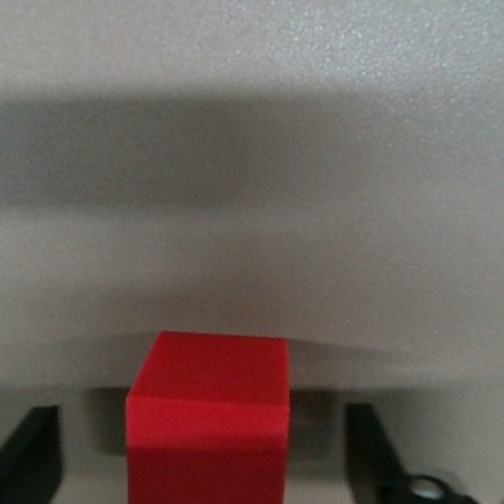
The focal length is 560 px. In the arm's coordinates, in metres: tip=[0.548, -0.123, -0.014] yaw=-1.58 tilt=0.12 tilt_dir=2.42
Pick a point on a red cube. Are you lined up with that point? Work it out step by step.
Red cube: at (206, 455)
Where the gripper would land: (202, 421)
Offset right in the image ≈ 0.006 m
Offset up in the image ≈ 0.017 m, after correcting for the viewing angle (in raw pixels, the point is below the landing spot)
Image right, in the arm's axes = (cos(yaw), sin(yaw)) = (cos(-1.58), sin(-1.58)) = (-0.009, -1.000)
Image up, in the arm's axes = (-sin(yaw), cos(yaw)) = (1.000, -0.009)
Move = offset right · image right + offset up · image up = 0.006 · (-0.009, -1.000) + 0.017 · (1.000, -0.009) = (0.017, -0.006) m
Target = tip + move = (0.548, -0.123) + (0.017, -0.006) = (0.565, -0.129) m
Distance to move = √(0.017² + (-0.006)²) = 0.018 m
Lined up (within 0.02 m)? 0.018 < 0.02, so yes
